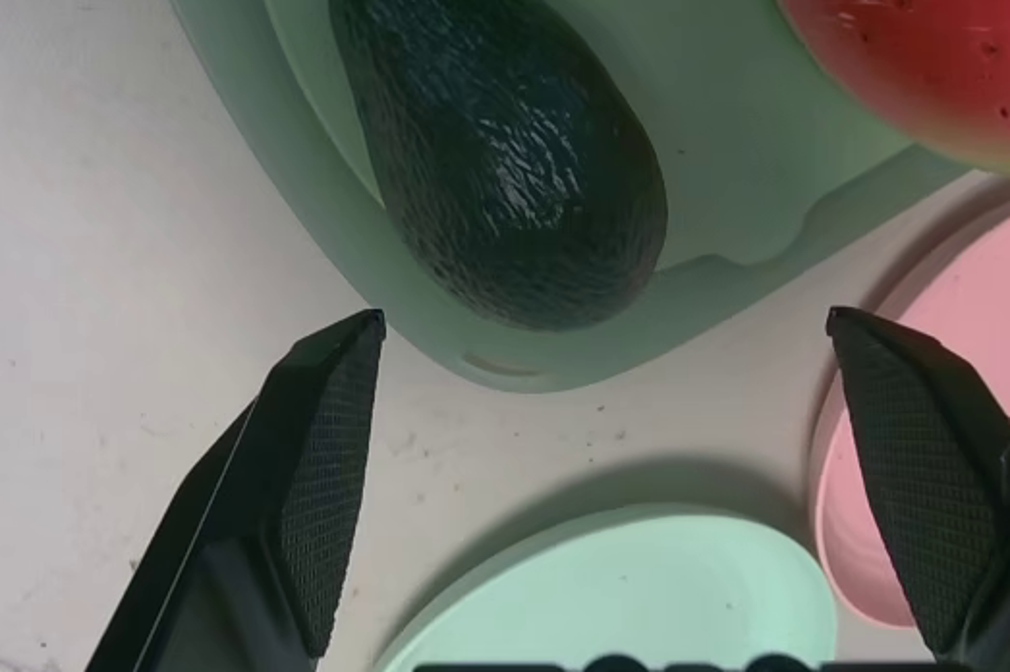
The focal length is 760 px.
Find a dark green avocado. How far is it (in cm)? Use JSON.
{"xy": [514, 165], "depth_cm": 15.6}
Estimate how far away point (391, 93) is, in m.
0.16
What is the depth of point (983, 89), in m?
0.18
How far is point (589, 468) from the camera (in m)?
0.25
